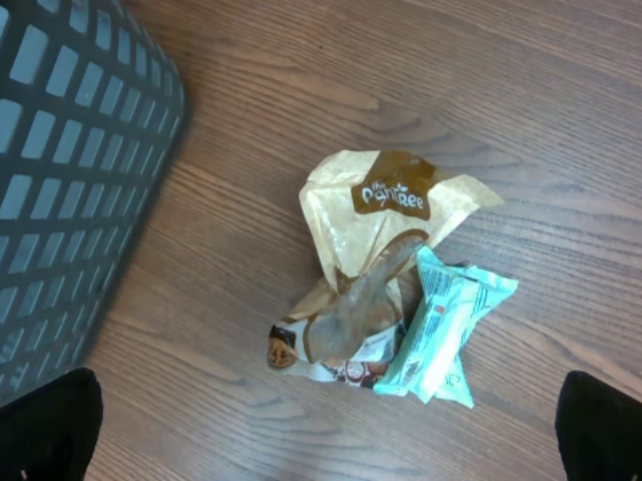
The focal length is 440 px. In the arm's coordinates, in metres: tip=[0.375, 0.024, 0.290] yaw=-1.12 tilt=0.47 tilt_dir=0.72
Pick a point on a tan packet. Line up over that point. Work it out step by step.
Tan packet: at (380, 199)
Spot straight below the gripper: (363, 288)
Error right in the image ~ 0.011 m
Error up in the image ~ 0.065 m
Image right, in the arm's axes = (cos(yaw), sin(yaw)) = (cos(-1.12), sin(-1.12)) = (0.436, -0.900)
Image up, in the arm's axes = (-sin(yaw), cos(yaw)) = (0.900, 0.436)
Move = error right * image right + error up * image up = 0.011 * (0.436, -0.900) + 0.065 * (0.900, 0.436) = (0.063, 0.018) m
Target = tip + move = (0.375, 0.024) + (0.063, 0.018) = (0.438, 0.042) m
Length of the move = sqrt(0.063**2 + 0.018**2) = 0.066 m
Lined up to begin with (within 0.02 m)? 0.066 >= 0.02, so no
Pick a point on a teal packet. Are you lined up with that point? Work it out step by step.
Teal packet: at (463, 289)
Spot straight below the gripper: (363, 288)
Error right in the image ~ 0.076 m
Error up in the image ~ -0.002 m
Image right, in the arm's axes = (cos(yaw), sin(yaw)) = (cos(-1.12), sin(-1.12)) = (0.436, -0.900)
Image up, in the arm's axes = (-sin(yaw), cos(yaw)) = (0.900, 0.436)
Move = error right * image right + error up * image up = 0.076 * (0.436, -0.900) + (-0.002) * (0.900, 0.436) = (0.031, -0.069) m
Target = tip + move = (0.375, 0.024) + (0.031, -0.069) = (0.406, -0.045) m
Length of the move = sqrt(0.031**2 + (-0.069)**2) = 0.076 m
Lined up (within 0.02 m)? 0.076 >= 0.02, so no
